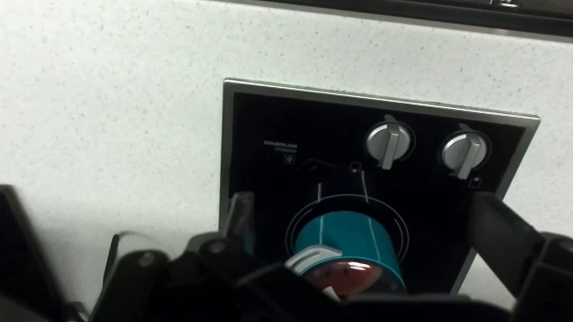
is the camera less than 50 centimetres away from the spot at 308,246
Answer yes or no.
Yes

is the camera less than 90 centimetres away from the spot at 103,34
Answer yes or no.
Yes

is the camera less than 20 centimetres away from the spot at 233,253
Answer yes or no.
Yes

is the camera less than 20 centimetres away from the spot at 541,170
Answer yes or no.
No

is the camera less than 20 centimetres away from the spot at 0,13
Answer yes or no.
No

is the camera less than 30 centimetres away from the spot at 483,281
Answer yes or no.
No

